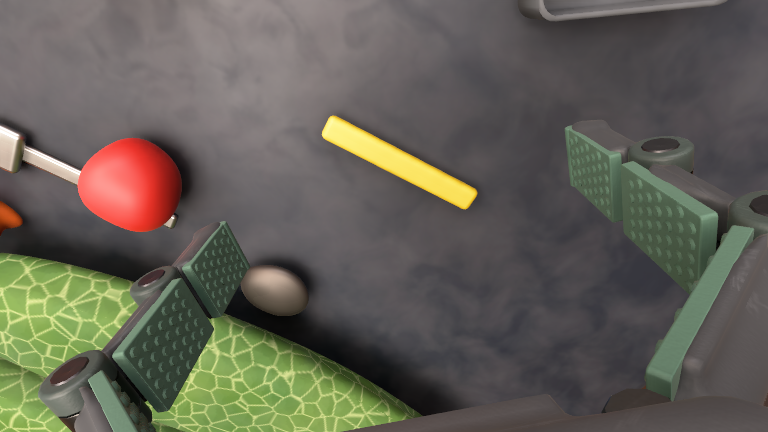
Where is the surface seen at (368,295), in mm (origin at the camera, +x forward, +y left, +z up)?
(357, 13, -68)

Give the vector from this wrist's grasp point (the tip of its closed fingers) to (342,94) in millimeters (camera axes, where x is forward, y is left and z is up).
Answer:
(110, 32, 76)

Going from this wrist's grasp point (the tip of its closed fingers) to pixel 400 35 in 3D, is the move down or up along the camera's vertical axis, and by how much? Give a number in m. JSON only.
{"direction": "up", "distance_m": 0.108}

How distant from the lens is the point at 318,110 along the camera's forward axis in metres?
0.286

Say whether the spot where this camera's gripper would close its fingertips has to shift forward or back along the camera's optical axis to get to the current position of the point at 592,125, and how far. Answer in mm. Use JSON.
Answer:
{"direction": "back", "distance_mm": 25}

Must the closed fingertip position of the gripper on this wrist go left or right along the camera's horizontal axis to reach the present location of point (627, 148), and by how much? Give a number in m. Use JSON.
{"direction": "right", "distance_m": 0.069}

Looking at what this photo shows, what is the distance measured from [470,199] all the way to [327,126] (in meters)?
0.115

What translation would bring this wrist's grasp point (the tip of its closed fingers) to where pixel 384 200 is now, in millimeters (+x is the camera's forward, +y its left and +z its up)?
(146, 4, 6)

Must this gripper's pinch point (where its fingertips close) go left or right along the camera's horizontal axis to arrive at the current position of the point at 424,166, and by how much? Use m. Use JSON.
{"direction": "right", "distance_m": 0.025}

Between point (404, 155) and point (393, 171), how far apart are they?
1.4cm

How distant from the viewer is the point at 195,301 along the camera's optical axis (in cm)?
14.3

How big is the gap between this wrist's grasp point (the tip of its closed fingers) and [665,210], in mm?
94

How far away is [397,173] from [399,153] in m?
0.015

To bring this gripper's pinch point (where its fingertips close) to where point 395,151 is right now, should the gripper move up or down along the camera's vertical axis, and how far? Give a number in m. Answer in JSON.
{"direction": "up", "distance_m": 0.039}

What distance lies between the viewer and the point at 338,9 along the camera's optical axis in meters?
0.257

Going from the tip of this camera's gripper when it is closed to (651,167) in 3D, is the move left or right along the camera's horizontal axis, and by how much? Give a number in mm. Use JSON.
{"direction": "right", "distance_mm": 68}

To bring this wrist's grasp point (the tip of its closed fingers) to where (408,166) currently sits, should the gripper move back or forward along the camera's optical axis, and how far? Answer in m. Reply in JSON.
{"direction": "forward", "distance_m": 0.124}

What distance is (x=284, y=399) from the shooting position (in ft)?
1.046

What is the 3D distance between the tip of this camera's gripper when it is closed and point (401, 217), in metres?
0.153

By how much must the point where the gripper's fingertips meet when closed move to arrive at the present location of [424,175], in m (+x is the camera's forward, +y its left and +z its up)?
(0.126, -0.025, 0.023)
